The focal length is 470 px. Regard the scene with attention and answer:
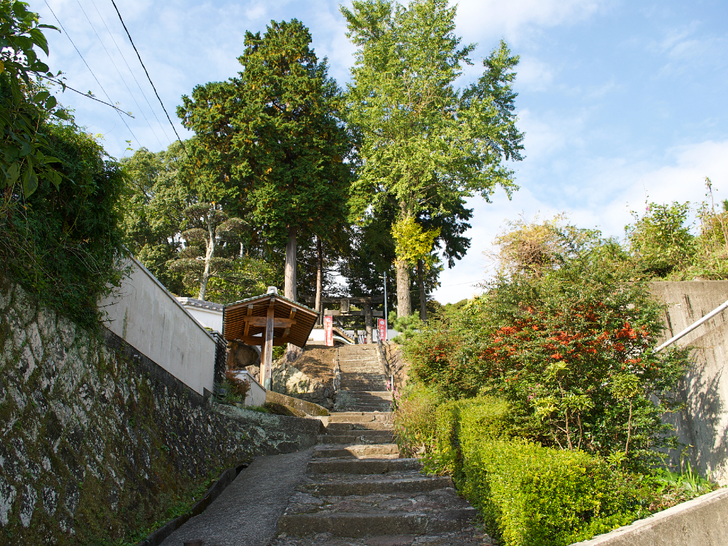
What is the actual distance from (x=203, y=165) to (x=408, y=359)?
13.6 metres

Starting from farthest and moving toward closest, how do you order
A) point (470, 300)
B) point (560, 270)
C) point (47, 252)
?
point (470, 300) → point (560, 270) → point (47, 252)

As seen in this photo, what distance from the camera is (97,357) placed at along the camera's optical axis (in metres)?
4.67

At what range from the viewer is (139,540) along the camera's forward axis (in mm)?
4226

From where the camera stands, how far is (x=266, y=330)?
1408 centimetres

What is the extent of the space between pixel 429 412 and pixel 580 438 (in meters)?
2.58

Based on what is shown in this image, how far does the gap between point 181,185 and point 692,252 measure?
69.8 ft

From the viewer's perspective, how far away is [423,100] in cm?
1972

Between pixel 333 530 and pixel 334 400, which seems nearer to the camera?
pixel 333 530

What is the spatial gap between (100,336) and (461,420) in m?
4.20

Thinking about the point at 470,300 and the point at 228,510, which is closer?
the point at 228,510

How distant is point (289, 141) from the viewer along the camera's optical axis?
19597 millimetres

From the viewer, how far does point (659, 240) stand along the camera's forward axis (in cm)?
1102

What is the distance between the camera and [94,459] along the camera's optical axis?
407 centimetres

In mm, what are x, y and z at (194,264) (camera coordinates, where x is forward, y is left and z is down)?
(19801, 7290, -353)

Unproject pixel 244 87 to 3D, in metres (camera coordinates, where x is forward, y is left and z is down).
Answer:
(20.13, 5.20, -8.05)

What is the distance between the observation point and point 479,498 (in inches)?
191

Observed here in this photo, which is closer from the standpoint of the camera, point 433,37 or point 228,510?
point 228,510

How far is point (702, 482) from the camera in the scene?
491 centimetres

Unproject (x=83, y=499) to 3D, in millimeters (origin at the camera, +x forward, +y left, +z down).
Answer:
(3737, 2286, 1845)

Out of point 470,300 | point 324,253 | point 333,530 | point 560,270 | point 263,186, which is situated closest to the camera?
point 333,530

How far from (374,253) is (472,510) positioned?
783 inches

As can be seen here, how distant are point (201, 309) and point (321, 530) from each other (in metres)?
9.90
